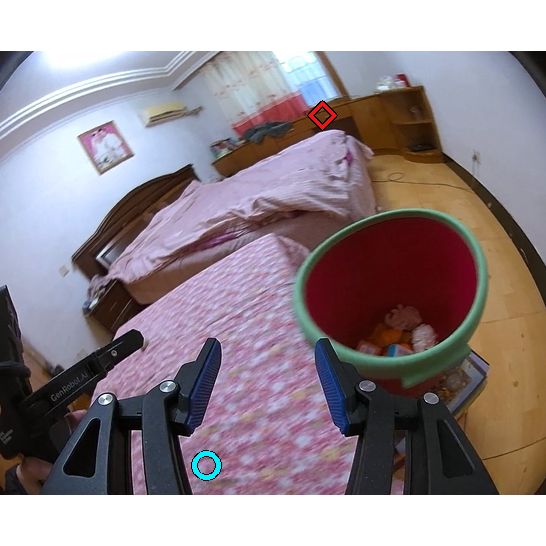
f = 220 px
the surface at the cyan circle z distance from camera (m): 0.162
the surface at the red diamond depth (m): 2.299
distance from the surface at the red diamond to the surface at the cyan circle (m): 3.171
